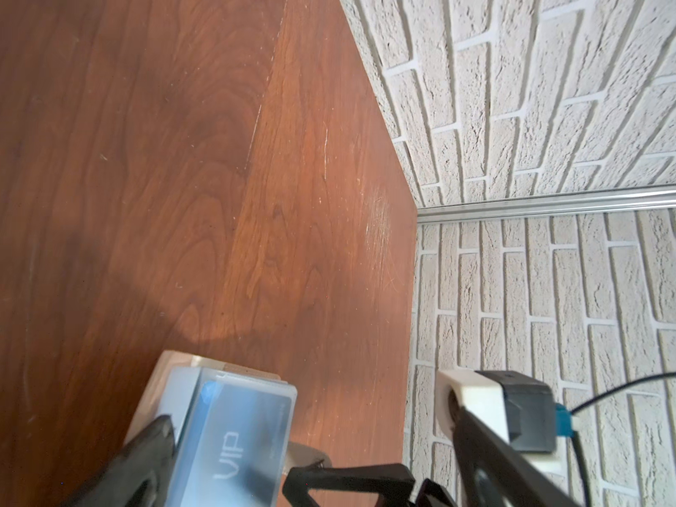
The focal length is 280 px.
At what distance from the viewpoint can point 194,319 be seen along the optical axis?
0.160m

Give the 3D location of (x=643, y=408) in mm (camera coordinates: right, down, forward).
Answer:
(538, 257, 541)

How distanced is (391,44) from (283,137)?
0.869 feet

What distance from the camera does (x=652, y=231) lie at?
617mm

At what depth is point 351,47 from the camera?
377 millimetres

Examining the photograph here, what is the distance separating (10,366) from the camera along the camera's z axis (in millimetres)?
91

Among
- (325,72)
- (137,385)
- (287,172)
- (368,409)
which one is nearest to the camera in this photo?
(137,385)

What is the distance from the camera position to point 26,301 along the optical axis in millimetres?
96

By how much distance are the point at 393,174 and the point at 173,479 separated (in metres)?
0.544

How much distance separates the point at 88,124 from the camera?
0.116m

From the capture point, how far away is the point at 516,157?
58.8cm

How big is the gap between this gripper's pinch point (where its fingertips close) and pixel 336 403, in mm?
256

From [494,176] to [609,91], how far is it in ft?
0.726

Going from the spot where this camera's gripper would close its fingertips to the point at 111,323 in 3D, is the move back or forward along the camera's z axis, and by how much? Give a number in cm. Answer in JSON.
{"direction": "forward", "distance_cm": 2.7}

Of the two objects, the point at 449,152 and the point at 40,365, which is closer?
the point at 40,365

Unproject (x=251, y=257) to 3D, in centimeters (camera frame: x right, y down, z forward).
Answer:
(-6.4, 0.3, 20.4)

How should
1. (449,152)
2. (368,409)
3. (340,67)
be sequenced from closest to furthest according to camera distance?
1. (340,67)
2. (368,409)
3. (449,152)

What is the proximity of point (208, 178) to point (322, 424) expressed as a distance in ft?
0.825

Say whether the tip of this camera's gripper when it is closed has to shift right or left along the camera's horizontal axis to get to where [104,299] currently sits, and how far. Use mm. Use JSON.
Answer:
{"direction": "left", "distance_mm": 97}

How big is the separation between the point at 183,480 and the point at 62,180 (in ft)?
0.391

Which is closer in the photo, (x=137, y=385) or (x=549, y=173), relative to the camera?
(x=137, y=385)

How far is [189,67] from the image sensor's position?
16.1 centimetres

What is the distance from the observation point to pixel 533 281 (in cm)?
67.2

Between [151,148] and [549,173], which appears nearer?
[151,148]

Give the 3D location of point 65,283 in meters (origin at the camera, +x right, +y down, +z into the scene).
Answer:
(-0.111, 0.011, 0.107)

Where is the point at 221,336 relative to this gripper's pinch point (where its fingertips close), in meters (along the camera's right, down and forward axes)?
(-0.069, -0.002, 0.083)

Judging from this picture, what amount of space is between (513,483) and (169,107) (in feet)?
0.654
